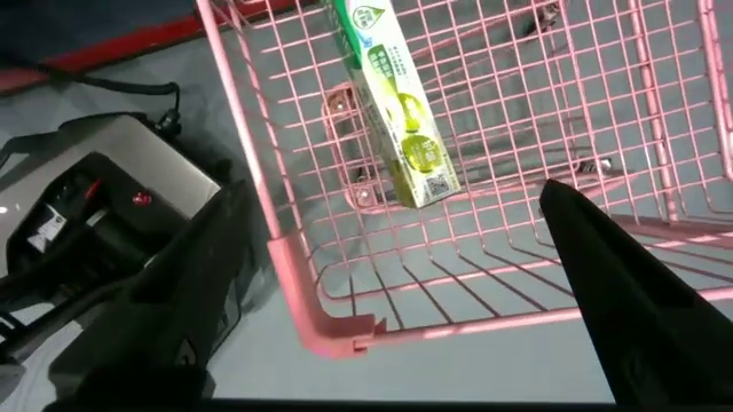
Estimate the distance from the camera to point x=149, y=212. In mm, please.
756
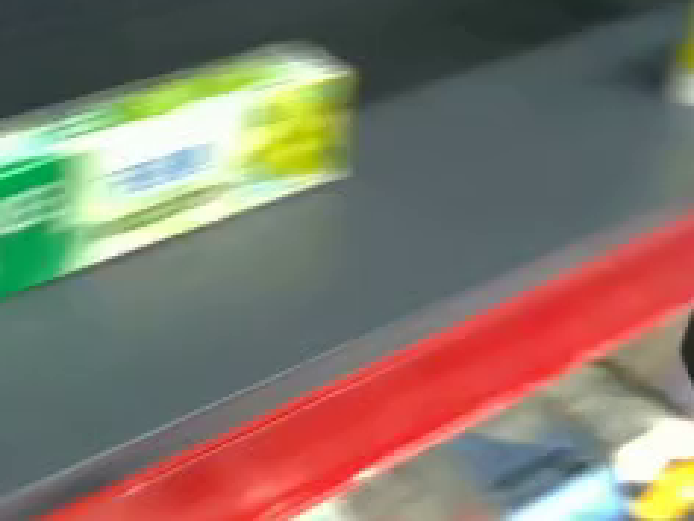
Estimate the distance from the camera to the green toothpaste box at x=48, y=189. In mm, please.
345
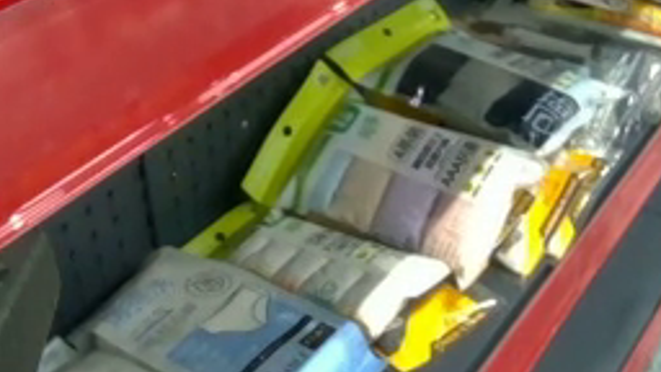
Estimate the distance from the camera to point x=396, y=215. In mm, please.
729
